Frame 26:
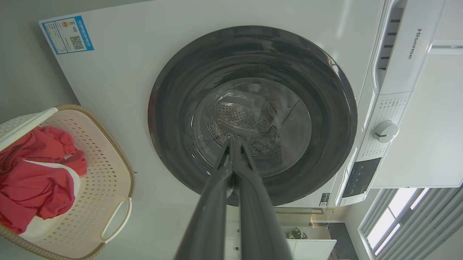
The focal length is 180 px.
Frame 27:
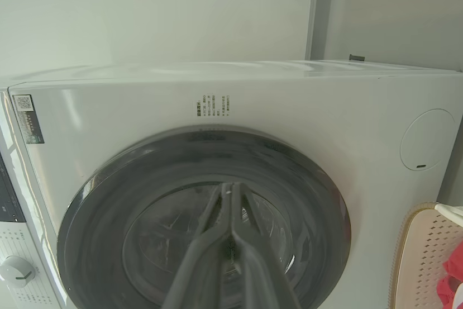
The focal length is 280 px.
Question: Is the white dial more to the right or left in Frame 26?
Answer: Right

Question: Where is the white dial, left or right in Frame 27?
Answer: Left

